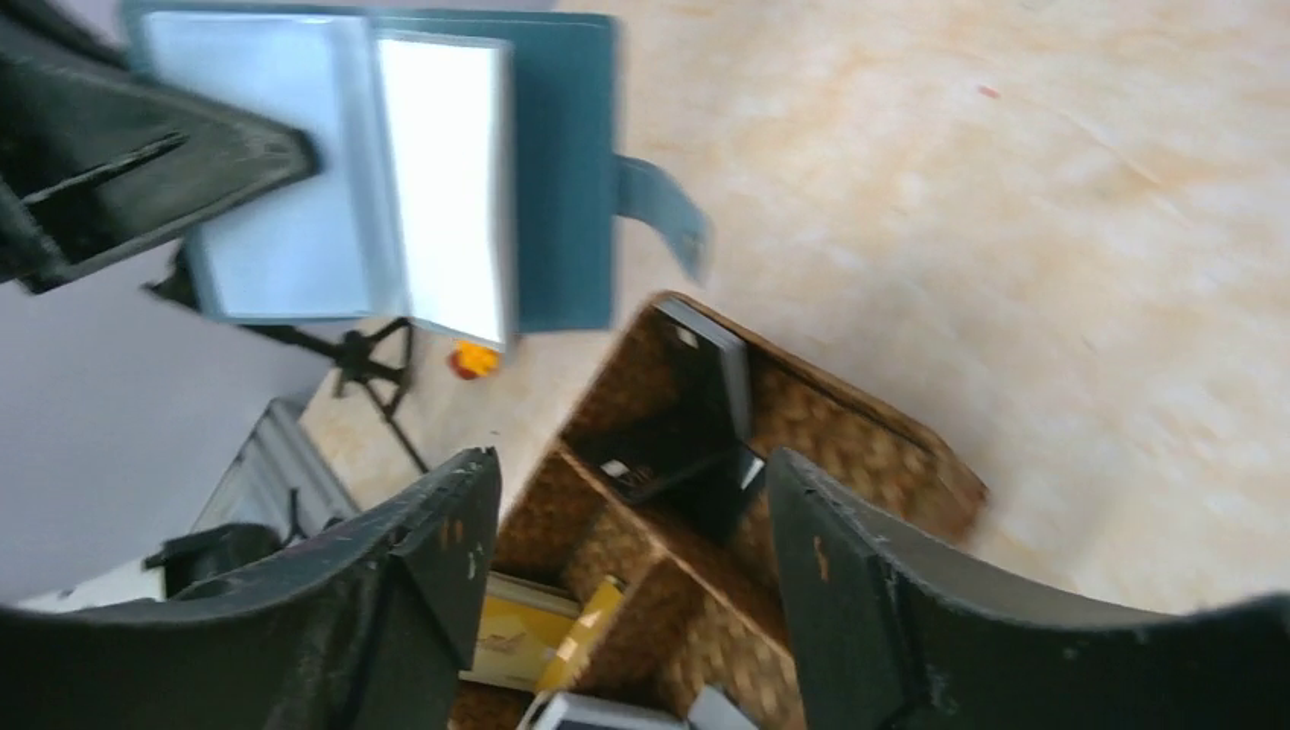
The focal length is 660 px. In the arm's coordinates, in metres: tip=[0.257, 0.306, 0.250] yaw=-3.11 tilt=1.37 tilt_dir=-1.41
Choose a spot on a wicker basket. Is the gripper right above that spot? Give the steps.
Wicker basket: at (695, 634)
Where the gripper would land: (883, 588)
Error right in the image ≈ -0.108 m
Error up in the image ≈ -0.018 m
Image right, in the arm's axes = (cos(yaw), sin(yaw)) = (cos(-3.11), sin(-3.11)) = (-1.000, -0.032)
Image up, in the arm's axes = (-sin(yaw), cos(yaw)) = (0.032, -1.000)
Move = error right × image right + error up × image up = -0.108 × (-1.000, -0.032) + (-0.018) × (0.032, -1.000) = (0.107, 0.021) m
New position = tip + move = (0.257, 0.306) + (0.107, 0.021) = (0.364, 0.327) m
Length of the move = √(0.107² + 0.021²) = 0.109 m
Lined up (within 0.02 m)? 0.109 ≥ 0.02, so no
